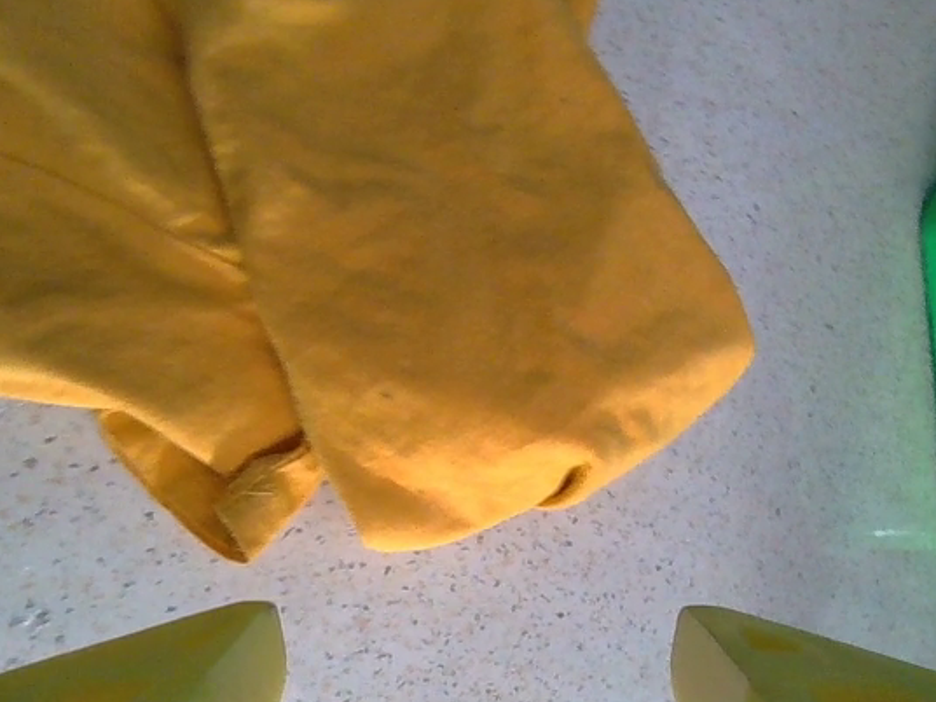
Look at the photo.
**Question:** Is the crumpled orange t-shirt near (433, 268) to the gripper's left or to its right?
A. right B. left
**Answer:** B

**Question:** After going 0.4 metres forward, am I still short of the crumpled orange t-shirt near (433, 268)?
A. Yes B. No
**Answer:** B

